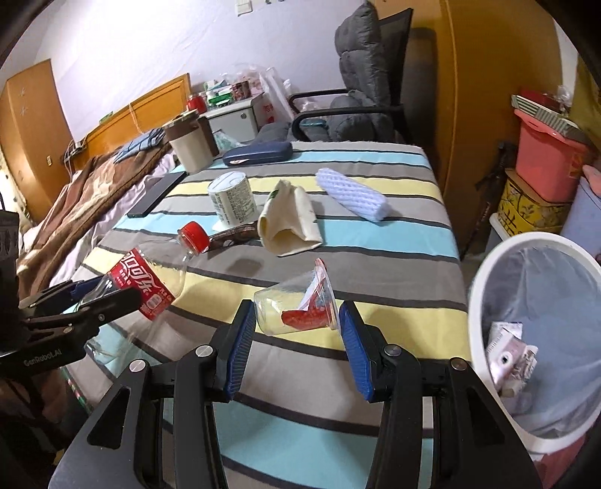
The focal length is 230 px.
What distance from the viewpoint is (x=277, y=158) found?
40.4cm

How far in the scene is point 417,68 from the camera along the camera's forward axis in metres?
0.468

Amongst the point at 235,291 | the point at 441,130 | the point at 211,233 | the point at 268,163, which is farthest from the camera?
the point at 441,130

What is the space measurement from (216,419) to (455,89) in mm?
737

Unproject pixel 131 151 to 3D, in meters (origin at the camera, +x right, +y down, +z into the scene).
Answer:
(-0.783, -0.467, 0.835)

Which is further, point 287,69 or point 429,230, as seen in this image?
point 287,69

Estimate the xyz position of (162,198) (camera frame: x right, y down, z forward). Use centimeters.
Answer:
(-27.1, -10.4, 41.2)

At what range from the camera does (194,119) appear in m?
0.393

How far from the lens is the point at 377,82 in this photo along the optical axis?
0.406 m

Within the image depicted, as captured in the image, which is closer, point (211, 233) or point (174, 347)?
point (174, 347)

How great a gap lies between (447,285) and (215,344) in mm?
185

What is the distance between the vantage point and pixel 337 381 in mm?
136

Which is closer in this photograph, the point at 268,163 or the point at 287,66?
the point at 268,163

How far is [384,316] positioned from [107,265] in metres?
0.396

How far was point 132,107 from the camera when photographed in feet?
3.315

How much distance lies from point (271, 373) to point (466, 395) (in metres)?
0.131

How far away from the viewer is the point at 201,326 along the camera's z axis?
188 millimetres

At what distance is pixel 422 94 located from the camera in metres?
0.507

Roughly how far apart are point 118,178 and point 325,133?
0.946 meters

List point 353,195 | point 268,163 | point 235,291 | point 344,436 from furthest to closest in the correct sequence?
point 268,163
point 353,195
point 235,291
point 344,436

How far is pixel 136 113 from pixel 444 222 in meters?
1.667

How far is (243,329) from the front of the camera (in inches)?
3.63

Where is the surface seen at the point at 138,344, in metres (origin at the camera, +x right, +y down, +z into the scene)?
(-0.155, 0.095, 0.178)
